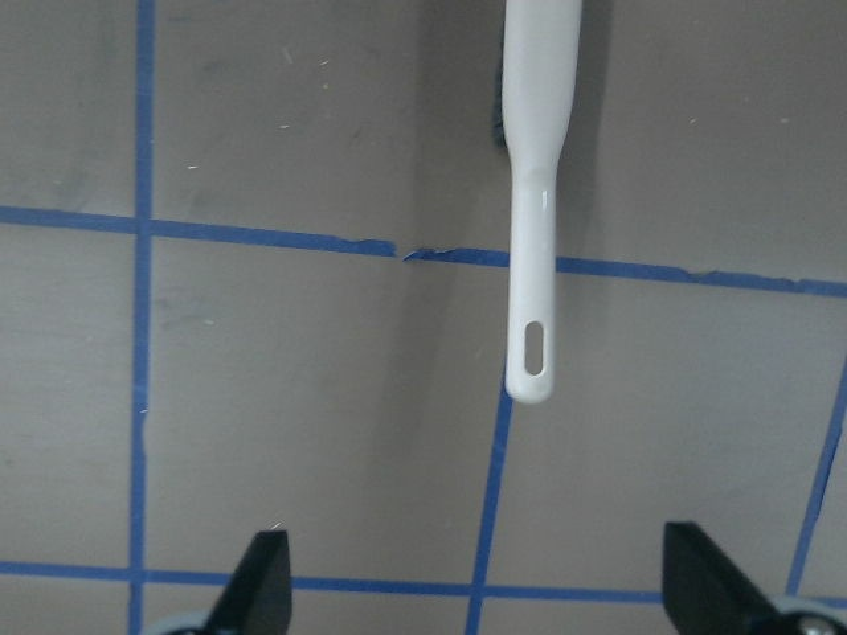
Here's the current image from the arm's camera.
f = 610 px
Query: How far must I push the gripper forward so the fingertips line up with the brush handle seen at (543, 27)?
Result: About 6.9in
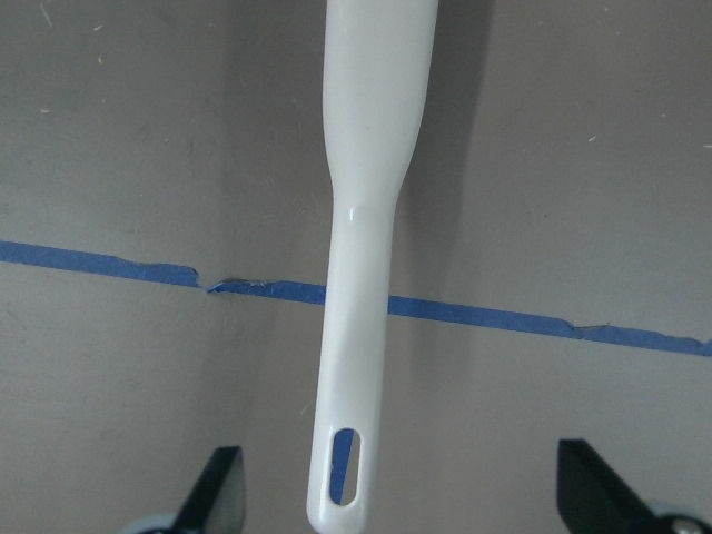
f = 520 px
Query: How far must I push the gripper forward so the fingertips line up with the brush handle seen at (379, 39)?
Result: About 1.4in
